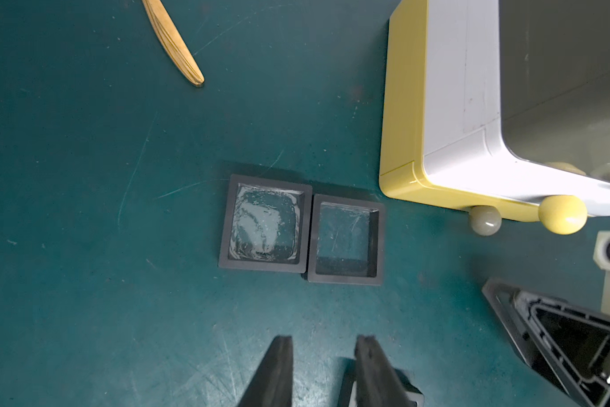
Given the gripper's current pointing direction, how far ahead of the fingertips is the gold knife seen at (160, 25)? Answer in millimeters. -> roughly 220 mm
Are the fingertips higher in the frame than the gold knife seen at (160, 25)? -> no
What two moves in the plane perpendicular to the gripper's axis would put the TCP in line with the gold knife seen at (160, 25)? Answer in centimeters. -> left: 14.0 cm / up: 9.0 cm
